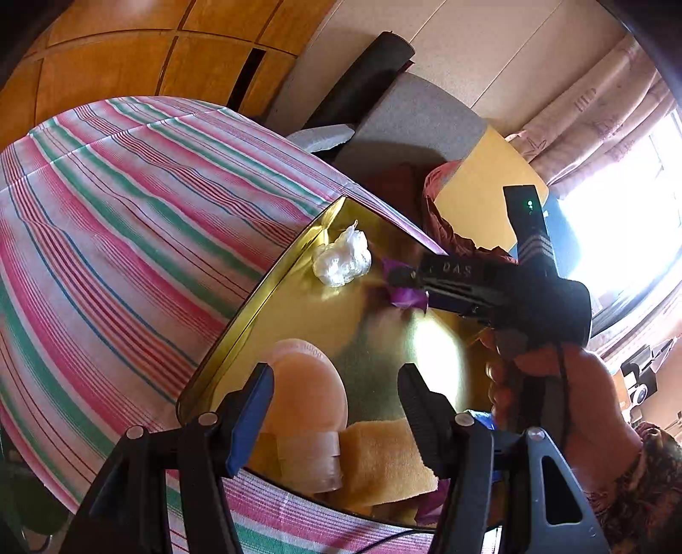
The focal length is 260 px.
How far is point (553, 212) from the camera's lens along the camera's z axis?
30.19 inches

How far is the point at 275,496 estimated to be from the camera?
0.120 meters

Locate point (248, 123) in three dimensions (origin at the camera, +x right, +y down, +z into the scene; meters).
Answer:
(-0.172, -0.345, 0.418)

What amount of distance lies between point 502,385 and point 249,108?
1.204m

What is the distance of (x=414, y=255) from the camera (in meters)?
0.306

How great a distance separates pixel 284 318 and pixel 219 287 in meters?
0.058

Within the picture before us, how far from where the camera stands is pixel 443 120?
72.9 cm

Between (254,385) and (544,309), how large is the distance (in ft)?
0.508

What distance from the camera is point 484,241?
889mm

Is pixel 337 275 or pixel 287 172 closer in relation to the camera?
pixel 337 275

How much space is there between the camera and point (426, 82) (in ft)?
2.248

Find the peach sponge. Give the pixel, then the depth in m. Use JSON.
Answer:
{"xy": [387, 460], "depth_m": 0.131}

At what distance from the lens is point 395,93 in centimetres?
72.0

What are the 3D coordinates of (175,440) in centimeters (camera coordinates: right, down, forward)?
(-5.2, 4.7, 6.5)

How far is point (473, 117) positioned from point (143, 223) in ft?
3.458

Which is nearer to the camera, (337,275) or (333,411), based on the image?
(333,411)

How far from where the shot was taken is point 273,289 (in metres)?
0.205

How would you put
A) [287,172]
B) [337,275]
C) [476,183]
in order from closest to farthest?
1. [337,275]
2. [287,172]
3. [476,183]
